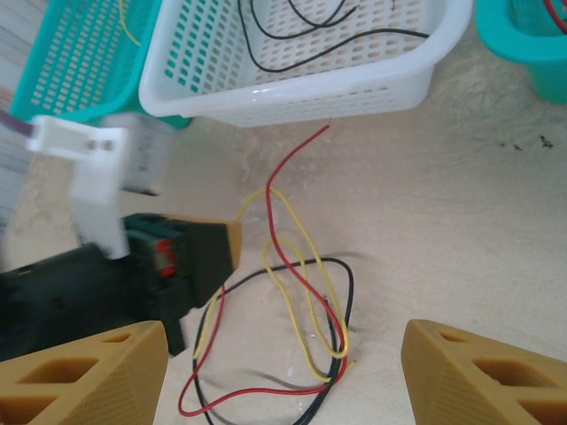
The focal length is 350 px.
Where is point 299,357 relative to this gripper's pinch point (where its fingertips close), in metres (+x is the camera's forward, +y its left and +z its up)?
(0.188, -0.014, -0.085)

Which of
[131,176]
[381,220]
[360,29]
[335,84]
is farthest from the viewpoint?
[360,29]

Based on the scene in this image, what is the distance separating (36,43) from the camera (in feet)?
1.551

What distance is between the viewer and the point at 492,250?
0.774 ft

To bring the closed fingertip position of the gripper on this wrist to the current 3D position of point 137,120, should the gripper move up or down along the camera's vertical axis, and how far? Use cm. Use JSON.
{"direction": "up", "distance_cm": 8.1}

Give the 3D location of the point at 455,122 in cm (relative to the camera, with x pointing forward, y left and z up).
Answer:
(27.1, -13.6, 6.9)

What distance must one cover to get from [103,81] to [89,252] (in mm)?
453

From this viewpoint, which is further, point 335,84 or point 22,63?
point 22,63

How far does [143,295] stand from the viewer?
0.595 feet

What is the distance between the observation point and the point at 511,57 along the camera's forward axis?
16.4cm

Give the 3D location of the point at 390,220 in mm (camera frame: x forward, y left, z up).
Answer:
(276, -86, -8)

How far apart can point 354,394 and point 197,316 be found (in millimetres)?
167

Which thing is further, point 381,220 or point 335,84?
point 381,220

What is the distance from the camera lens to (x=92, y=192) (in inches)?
6.62

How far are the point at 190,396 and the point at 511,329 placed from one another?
0.889ft

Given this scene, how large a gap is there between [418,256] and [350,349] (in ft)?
0.285

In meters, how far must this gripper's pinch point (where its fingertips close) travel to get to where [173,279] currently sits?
0.109

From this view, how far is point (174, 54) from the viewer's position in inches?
13.00

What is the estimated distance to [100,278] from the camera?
0.568 feet

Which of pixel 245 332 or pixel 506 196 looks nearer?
pixel 506 196

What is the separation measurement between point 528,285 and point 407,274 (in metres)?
0.074

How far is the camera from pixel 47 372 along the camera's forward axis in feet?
0.232

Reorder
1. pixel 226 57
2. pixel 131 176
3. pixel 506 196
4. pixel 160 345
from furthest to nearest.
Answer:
pixel 226 57, pixel 506 196, pixel 131 176, pixel 160 345

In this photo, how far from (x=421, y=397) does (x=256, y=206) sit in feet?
0.892

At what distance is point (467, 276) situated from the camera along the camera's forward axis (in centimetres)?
23.9

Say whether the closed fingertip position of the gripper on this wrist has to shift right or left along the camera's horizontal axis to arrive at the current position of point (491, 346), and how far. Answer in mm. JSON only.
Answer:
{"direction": "right", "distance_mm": 45}

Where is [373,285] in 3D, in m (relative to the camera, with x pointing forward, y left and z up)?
(0.268, -0.071, -0.058)
